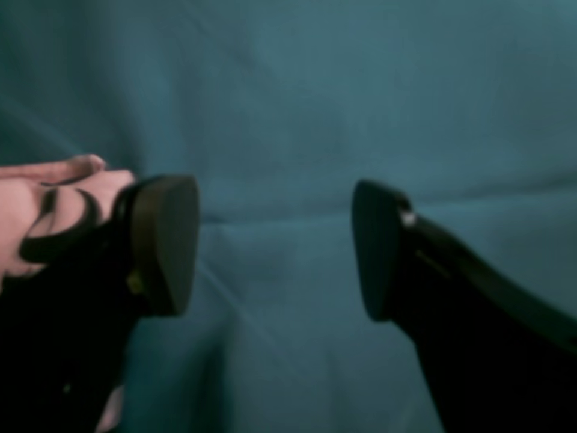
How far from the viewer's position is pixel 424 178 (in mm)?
203

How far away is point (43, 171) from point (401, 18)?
0.868 feet

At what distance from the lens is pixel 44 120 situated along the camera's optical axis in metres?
0.223

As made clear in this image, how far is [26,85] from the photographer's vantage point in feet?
0.751

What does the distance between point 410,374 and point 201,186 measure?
0.162m

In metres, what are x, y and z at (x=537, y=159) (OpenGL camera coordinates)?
(0.151, 0.035, -0.206)

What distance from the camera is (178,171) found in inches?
8.35

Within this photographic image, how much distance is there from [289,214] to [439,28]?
6.56 inches

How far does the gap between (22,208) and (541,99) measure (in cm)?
32.7

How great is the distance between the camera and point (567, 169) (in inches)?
8.08

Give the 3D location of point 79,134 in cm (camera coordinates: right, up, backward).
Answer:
(-14.4, 5.6, -22.0)

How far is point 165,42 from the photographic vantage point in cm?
23.4

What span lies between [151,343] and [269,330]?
72 mm

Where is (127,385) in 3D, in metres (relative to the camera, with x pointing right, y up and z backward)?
(-0.095, -0.100, -0.188)

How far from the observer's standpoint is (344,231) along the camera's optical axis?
0.653 feet

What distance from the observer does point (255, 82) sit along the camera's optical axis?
0.734ft

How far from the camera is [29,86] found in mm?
229

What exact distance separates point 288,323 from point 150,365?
85 mm
